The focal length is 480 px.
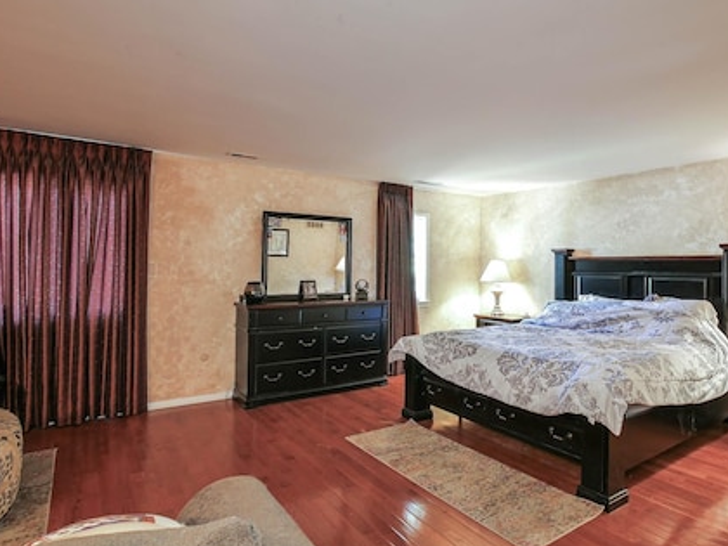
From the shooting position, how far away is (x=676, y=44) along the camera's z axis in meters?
2.06

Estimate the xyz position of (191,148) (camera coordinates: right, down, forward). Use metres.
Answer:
(-1.51, -1.12, 4.51)

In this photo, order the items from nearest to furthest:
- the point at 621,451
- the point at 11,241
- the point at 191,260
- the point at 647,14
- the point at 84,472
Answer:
the point at 647,14, the point at 621,451, the point at 84,472, the point at 11,241, the point at 191,260

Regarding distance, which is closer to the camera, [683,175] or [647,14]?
[647,14]

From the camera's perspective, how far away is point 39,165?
4.24 metres

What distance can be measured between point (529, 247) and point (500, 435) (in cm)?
296

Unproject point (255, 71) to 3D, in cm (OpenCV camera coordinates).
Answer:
(-56, -108, 266)

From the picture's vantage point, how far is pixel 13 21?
226 cm

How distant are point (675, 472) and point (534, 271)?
322cm

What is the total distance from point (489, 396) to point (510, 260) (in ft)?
10.7

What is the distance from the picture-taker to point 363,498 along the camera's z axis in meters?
2.88

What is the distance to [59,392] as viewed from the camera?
4339mm

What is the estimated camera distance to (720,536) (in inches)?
89.6

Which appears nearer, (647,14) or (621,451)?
(647,14)

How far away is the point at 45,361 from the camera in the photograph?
428cm

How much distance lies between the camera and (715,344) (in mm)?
3529

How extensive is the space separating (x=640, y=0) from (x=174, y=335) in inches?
180

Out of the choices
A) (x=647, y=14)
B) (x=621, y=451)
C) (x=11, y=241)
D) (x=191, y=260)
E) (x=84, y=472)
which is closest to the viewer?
(x=647, y=14)

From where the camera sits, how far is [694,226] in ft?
14.0

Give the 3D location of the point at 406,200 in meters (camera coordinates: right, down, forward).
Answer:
(0.56, -0.92, 6.03)

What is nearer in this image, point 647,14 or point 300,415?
point 647,14

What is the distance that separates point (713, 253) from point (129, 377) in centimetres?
546

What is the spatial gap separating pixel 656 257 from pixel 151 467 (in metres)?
4.68
